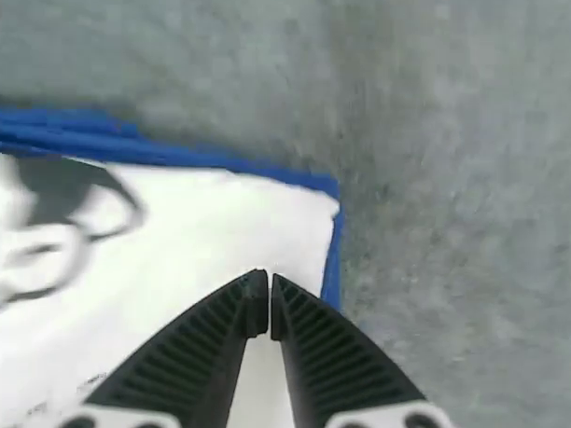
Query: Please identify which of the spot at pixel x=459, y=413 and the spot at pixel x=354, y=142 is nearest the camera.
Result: The spot at pixel x=354, y=142.
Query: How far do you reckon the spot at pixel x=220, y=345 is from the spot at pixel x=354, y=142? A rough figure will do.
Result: 5 in.
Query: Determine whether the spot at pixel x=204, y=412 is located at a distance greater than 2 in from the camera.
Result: Yes.
